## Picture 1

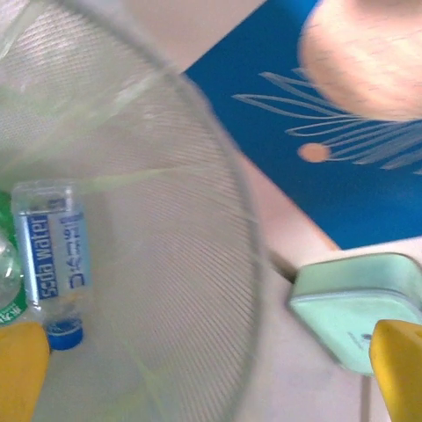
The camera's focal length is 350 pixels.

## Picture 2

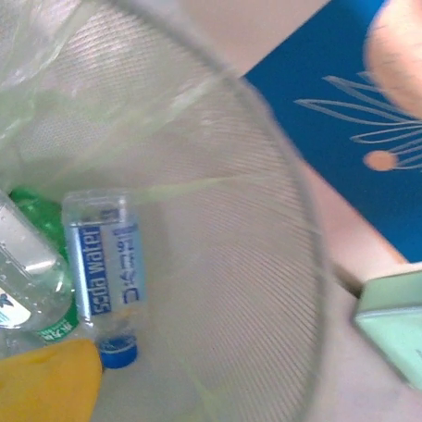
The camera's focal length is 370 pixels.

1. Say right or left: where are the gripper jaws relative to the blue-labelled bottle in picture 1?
right
